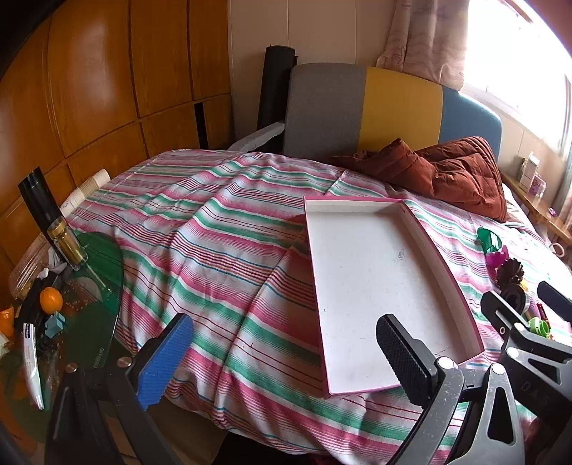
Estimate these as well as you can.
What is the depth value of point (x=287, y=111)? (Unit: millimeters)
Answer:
That's 942 millimeters.
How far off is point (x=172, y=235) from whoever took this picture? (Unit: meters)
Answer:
It's about 0.326 meters away.
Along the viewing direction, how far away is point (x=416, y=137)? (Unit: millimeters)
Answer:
Maybe 764 millimeters.
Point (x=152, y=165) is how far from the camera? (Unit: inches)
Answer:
I'd estimate 24.4 inches.
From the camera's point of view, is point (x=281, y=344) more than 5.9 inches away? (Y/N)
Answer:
Y
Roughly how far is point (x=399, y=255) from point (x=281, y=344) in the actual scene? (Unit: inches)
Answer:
Straight line: 8.3 inches.
